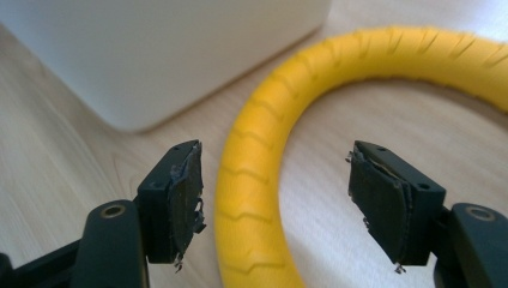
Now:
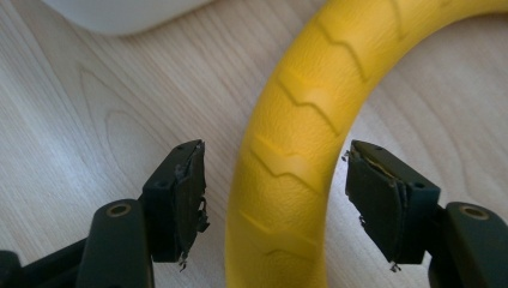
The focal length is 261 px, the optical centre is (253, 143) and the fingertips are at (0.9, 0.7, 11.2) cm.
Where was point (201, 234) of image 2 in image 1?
[198, 236]
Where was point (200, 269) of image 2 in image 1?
[201, 277]
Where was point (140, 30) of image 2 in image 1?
[151, 125]
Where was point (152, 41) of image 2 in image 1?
[160, 132]
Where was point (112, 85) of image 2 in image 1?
[134, 162]
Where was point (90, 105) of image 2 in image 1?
[120, 176]
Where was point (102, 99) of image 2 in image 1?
[128, 171]
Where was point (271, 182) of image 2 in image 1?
[234, 177]
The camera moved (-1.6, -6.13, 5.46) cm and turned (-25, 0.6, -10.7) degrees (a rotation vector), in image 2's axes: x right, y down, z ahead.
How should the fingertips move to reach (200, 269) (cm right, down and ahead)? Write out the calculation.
In image 1: (201, 277)
Lens distortion: small
Without the rotation = (201, 277) rotated by (25, -0.6, 10.7) degrees = (192, 143)
Parallax in y = 143 − 269 = -126 px
Pixels from centre = 143 − 143 = 0 px
Depth = (focal length × move down − pixels from centre × move ahead) ÷ parallax = (261 × (-6.13) − 0 × 5.46) ÷ (-126) = (-1599.93 − 0) ÷ (-126) = -1599.93 ÷ (-126) = 12.7 cm
Right of the camera = (x − centre x) × depth ÷ focal length = (200 − 253) × 12.7 ÷ 261 = -2.6 cm
Down from the camera = (y − centre y) × depth ÷ focal length = (269 − 143) × 12.7 ÷ 261 = 6.1 cm
Offset = (right, down, depth) − fingertips = (-2.6, 6.1, 12.7) − (0.9, 0.7, 11.2) = (-3.5, 5.4, 1.5) cm
Between the fingers? no
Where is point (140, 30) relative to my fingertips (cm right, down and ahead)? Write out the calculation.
In image 1: (151, 125)
Lens distortion: small
Without the rotation = (151, 125) rotated by (25, -0.6, 10.7) degrees = (149, -25)
Parallax in y = -25 − 30 = -55 px
Pixels from centre = -25 − 143 = -168 px
Depth = (focal length × move down − pixels from centre × move ahead) ÷ parallax = (261 × (-6.13) − (-168) × 5.46) ÷ (-55) = (-1599.93 − (-917.28)) ÷ (-55) = -682.65 ÷ (-55) = 12.4 cm
Right of the camera = (x − centre x) × depth ÷ focal length = (140 − 253) × 12.4 ÷ 261 = -5.4 cm
Down from the camera = (y − centre y) × depth ÷ focal length = (30 − 143) × 12.4 ÷ 261 = -5.4 cm
Offset = (right, down, depth) − fingertips = (-5.4, -5.4, 12.4) − (0.9, 0.7, 11.2) = (-6.3, -6.1, 1.2) cm
Between the fingers? no
